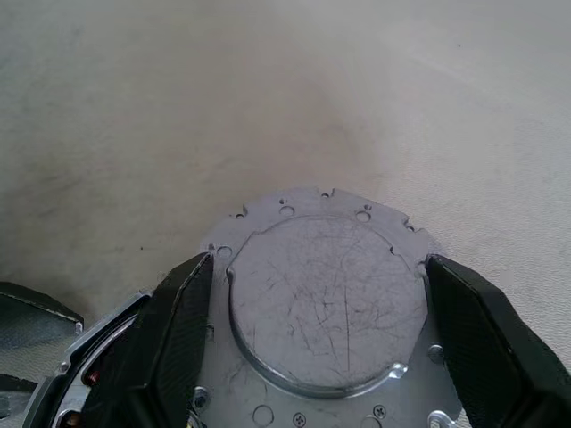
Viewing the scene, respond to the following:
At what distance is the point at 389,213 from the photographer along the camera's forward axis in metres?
0.113

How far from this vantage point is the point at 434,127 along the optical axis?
0.197m

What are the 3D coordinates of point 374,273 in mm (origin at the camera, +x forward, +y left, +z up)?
(96, -25, -16)

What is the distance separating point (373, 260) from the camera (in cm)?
9.9

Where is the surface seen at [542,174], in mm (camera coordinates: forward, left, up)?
(176, -132, 20)

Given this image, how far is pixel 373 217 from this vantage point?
0.111 m

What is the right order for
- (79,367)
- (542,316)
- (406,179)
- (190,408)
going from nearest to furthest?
(190,408)
(79,367)
(542,316)
(406,179)

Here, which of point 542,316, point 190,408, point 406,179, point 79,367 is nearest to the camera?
point 190,408

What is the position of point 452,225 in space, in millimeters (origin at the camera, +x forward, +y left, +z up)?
(160, -78, -5)

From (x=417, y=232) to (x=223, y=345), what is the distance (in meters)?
0.067

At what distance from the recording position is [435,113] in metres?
0.204

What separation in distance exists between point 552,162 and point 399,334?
0.157 metres

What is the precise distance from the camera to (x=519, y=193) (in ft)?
0.555

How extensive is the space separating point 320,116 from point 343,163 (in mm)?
36

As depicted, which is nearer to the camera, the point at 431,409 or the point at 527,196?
the point at 431,409

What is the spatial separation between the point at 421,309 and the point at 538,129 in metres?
0.166

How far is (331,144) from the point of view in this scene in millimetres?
190

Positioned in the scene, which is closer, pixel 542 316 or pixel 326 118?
pixel 542 316

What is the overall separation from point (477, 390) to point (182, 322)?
0.062 meters

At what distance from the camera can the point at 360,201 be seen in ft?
0.380

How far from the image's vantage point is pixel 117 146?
0.193m

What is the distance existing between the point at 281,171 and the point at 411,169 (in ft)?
0.219

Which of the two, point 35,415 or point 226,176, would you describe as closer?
point 35,415
